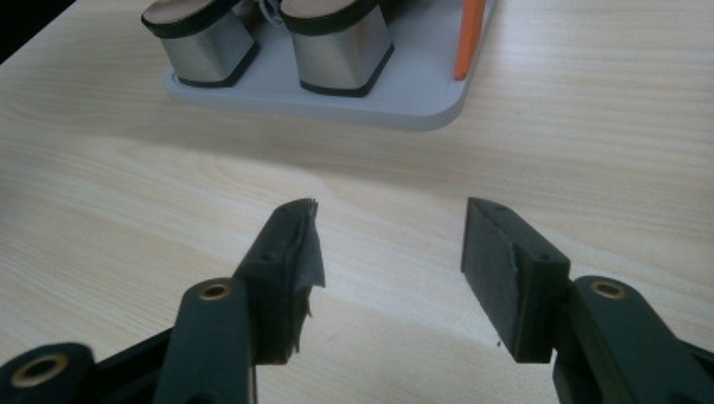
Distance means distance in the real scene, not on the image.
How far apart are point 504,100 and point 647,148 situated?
72 mm

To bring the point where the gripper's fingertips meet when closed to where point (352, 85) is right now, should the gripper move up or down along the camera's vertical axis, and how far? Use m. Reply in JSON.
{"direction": "up", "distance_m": 0.076}

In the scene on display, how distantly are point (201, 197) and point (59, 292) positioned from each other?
9.9 cm

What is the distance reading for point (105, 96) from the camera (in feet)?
1.064

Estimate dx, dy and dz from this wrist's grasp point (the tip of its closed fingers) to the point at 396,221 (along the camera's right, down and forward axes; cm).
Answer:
(1.1, 0.3, 7.2)

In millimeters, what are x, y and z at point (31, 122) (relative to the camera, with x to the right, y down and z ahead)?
(-298, -73, 333)

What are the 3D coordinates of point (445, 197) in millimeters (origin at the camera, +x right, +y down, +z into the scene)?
(45, -2, 184)

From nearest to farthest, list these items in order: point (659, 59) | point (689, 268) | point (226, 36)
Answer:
point (689, 268), point (659, 59), point (226, 36)

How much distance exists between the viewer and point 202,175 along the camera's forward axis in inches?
9.37

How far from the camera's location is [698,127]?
0.169 metres

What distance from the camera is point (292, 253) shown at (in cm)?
7.7

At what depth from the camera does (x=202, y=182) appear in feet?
0.771

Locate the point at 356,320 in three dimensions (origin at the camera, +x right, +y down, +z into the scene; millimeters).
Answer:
(0, 53, 163)

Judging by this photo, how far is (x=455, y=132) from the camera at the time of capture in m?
0.204

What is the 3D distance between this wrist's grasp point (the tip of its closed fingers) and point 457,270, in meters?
0.067

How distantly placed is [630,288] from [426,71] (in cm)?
18.1

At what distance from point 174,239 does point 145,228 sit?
27 mm

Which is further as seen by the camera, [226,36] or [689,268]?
[226,36]

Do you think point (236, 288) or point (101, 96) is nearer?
point (236, 288)

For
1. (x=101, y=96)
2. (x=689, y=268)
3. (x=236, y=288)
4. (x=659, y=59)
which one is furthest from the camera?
(x=101, y=96)

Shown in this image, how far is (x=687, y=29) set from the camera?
20.0 cm

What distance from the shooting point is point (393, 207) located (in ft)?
0.620

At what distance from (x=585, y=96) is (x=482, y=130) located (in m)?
0.056

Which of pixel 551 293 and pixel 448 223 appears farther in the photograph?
pixel 448 223

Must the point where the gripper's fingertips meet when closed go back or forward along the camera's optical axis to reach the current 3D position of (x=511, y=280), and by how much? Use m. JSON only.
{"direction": "back", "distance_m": 0.037}

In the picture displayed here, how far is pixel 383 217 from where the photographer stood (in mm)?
187
